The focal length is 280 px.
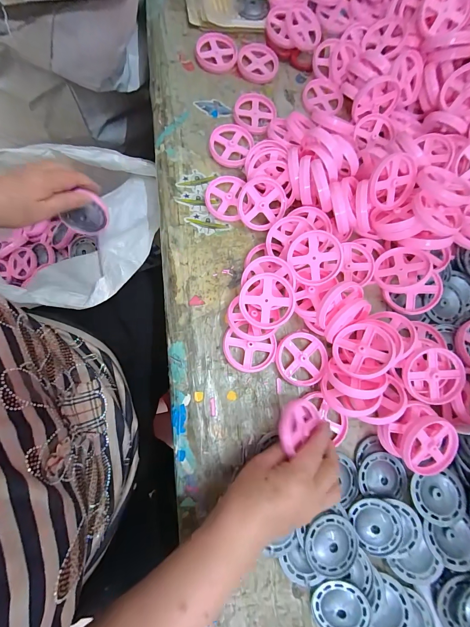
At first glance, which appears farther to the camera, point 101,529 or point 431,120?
point 431,120

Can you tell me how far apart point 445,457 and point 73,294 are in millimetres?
475

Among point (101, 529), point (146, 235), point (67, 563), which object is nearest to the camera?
point (67, 563)

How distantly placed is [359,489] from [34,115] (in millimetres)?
751

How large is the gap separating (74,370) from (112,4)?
1.442ft

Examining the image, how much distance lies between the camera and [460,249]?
0.388 meters

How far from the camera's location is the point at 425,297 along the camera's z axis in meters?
0.368

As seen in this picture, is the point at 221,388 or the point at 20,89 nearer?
the point at 221,388

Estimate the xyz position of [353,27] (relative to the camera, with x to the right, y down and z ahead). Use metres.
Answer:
(0.200, -0.481, 0.468)

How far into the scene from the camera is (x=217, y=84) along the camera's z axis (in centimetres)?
43.6

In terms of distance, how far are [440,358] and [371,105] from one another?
368 millimetres

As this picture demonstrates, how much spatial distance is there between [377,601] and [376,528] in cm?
6.7

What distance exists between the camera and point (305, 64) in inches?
18.61

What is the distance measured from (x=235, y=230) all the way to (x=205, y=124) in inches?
6.94

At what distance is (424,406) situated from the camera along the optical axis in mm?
311

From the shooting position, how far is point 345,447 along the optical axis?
1.105 feet

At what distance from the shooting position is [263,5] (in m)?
0.476

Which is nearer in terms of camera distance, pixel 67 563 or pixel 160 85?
pixel 67 563

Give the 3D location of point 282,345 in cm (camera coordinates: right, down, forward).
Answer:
(5.8, 4.0, 34.1)

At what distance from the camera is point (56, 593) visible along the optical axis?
0.170m

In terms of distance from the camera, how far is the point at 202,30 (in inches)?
17.84

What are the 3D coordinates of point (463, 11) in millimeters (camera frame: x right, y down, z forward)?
(332, -439, 403)

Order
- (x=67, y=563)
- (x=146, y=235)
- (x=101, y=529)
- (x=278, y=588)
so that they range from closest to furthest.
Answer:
(x=67, y=563) → (x=101, y=529) → (x=278, y=588) → (x=146, y=235)
